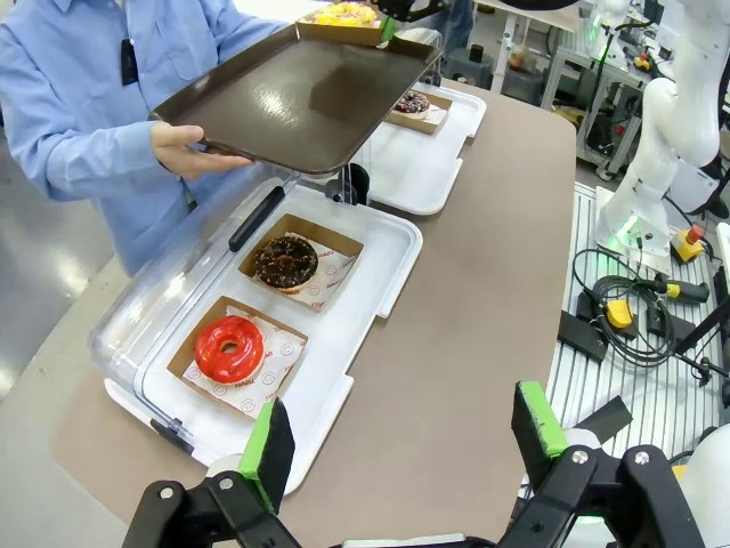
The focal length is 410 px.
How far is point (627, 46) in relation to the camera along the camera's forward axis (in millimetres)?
2027

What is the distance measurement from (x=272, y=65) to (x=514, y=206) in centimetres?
49.2

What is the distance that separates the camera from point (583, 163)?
91.99 inches

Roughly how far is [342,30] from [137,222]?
1.469 feet

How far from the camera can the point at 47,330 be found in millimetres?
1454

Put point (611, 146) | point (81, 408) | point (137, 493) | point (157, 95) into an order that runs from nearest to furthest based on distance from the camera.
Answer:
point (137, 493), point (81, 408), point (157, 95), point (611, 146)

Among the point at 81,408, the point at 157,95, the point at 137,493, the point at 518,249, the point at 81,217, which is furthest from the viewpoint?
the point at 81,217

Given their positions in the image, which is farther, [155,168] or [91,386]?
[91,386]

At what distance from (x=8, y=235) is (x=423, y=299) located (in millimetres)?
2461

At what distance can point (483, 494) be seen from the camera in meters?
0.437

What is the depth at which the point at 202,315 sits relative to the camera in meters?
0.561

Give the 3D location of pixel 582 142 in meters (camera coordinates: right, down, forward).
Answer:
(1.367, -0.859, 2.239)

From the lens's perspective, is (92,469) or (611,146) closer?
(92,469)

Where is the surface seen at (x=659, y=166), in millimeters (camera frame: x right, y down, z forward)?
(649, -248, 717)

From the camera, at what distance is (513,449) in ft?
1.546

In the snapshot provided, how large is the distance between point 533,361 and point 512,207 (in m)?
0.312

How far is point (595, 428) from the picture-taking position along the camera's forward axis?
0.608 m

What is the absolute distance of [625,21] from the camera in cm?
181.0

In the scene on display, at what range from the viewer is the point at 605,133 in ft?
7.409

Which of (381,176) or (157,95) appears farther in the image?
(381,176)

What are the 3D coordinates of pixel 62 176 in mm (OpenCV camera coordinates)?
(-396, -136, 430)

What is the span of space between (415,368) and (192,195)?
48.7 cm

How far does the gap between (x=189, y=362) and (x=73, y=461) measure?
22.6 centimetres
